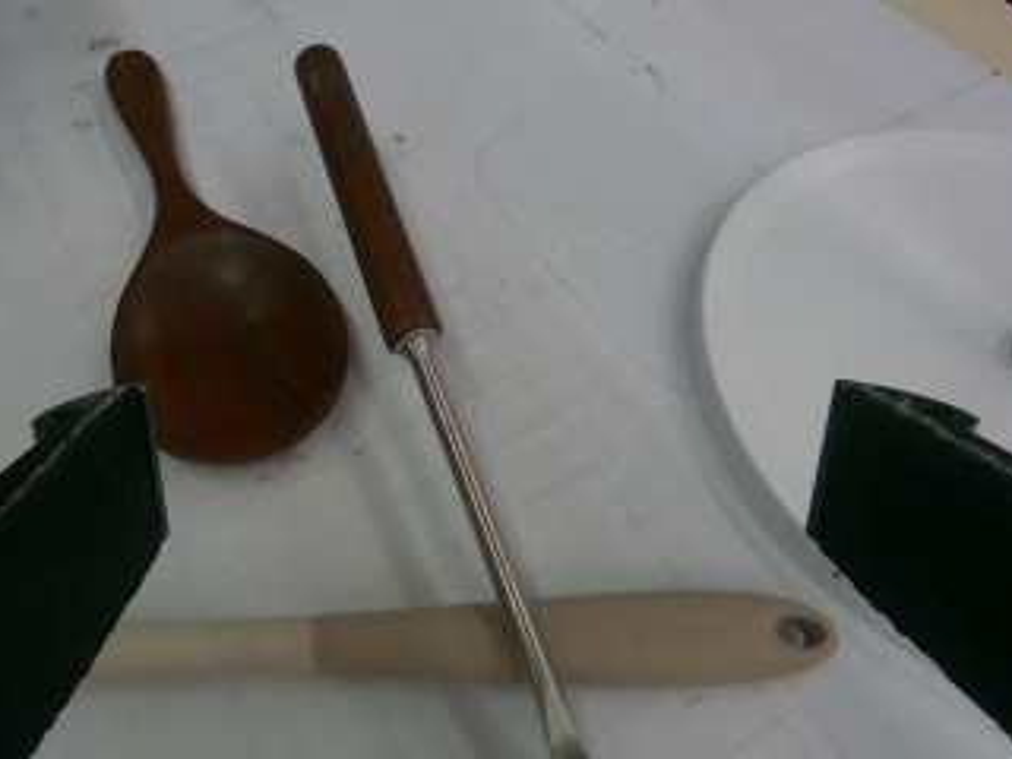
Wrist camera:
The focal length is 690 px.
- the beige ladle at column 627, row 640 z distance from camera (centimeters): 16.4
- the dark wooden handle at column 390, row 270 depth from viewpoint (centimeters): 19.7
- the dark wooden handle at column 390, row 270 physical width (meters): 0.016
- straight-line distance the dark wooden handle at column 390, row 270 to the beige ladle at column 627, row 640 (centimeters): 11.5
